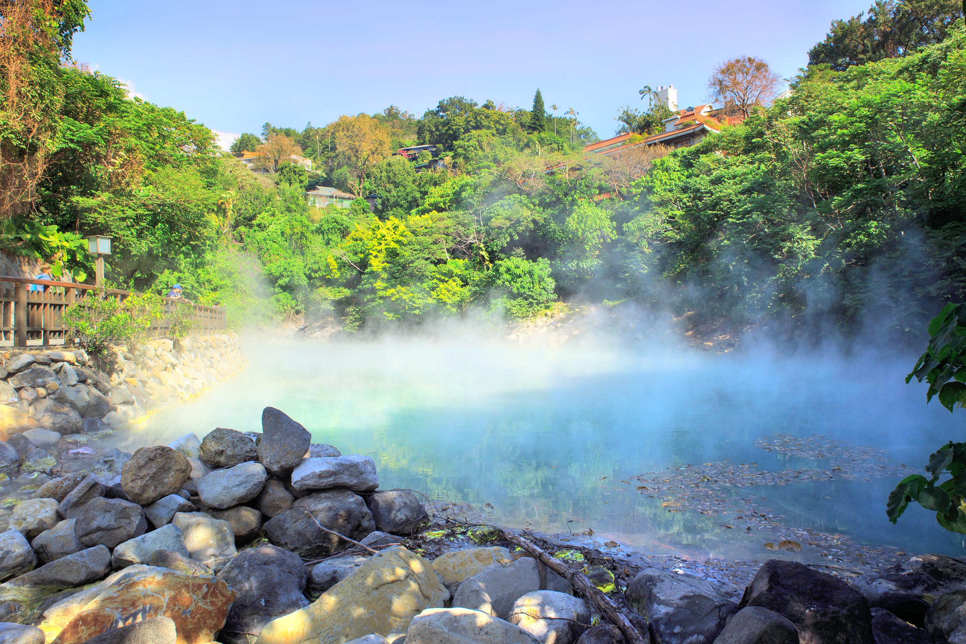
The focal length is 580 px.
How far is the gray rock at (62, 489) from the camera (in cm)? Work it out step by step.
Edges: (32, 496), (85, 476)
Physical span ≈ 42.3 cm
Span in the image = √((85 - 32)² + (496 - 476)²) = 57 px
Distance = focal length · physical span / span in the image = 580 · 42.3 / 57 = 430.4 cm
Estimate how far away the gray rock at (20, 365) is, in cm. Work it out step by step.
Edges: (5, 369), (34, 356)
Physical span ≈ 37.7 cm
Span in the image = √((34 - 5)² + (369 - 356)²) = 32 px
Distance = focal length · physical span / span in the image = 580 · 37.7 / 32 = 683.3 cm
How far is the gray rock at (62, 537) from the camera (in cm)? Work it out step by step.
Edges: (30, 544), (75, 528)
Physical span ≈ 31.3 cm
Span in the image = √((75 - 30)² + (544 - 528)²) = 48 px
Distance = focal length · physical span / span in the image = 580 · 31.3 / 48 = 378.2 cm
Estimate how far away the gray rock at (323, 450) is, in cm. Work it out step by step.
Edges: (308, 451), (340, 452)
Physical span ≈ 30.6 cm
Span in the image = √((340 - 308)² + (452 - 451)²) = 32 px
Distance = focal length · physical span / span in the image = 580 · 30.6 / 32 = 554.6 cm
